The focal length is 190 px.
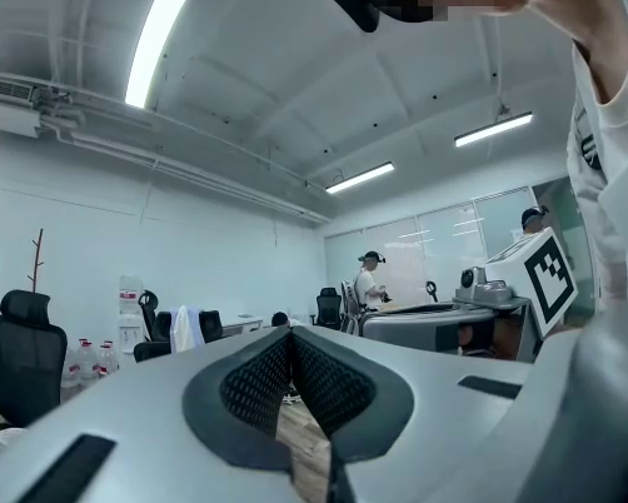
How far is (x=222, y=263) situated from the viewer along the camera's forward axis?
2.778 metres

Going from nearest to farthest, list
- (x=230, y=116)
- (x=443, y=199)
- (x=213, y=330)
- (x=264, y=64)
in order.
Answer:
1. (x=213, y=330)
2. (x=264, y=64)
3. (x=230, y=116)
4. (x=443, y=199)

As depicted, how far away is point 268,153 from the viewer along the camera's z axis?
122.61 inches

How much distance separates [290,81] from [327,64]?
0.524m

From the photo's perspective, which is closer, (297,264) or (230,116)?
(230,116)

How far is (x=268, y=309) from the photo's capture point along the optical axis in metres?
3.348

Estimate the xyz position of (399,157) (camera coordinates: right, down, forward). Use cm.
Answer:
(177.2, -186.0, 344.7)

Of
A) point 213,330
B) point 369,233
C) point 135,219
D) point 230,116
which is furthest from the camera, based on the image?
point 369,233

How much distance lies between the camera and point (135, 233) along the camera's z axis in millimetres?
1797

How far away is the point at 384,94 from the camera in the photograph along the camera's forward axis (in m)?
2.180

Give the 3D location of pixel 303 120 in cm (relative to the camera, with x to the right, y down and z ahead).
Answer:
(-12.0, -207.4, 260.7)

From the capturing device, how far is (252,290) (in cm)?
314.6

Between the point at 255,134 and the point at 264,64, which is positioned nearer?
the point at 264,64

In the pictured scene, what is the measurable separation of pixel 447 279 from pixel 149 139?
17.243ft

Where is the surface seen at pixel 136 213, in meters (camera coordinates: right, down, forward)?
(-2.313, -0.470, 1.822)

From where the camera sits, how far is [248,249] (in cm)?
321.2

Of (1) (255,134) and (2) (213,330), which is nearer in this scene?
(2) (213,330)

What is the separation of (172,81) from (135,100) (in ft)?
2.870

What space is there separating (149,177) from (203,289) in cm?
185.0

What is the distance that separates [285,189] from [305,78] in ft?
7.393

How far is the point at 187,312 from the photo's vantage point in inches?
25.86

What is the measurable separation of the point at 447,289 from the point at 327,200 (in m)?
3.266

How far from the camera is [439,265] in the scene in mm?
3145
